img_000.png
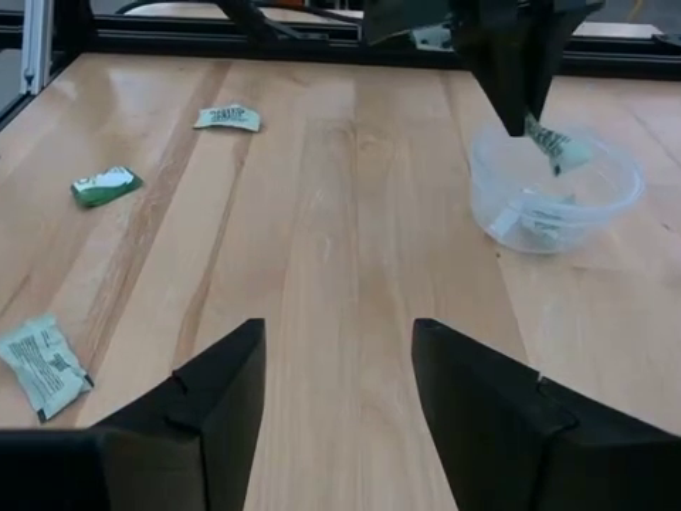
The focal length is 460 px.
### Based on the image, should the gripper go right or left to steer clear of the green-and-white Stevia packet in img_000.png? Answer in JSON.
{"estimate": "right"}

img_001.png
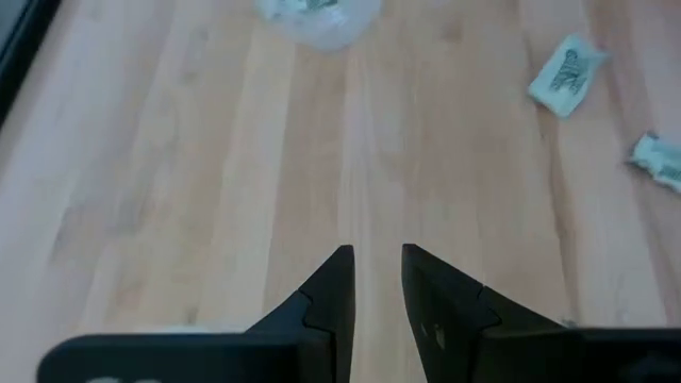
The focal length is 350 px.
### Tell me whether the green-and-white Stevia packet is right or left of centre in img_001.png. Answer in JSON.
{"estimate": "right"}

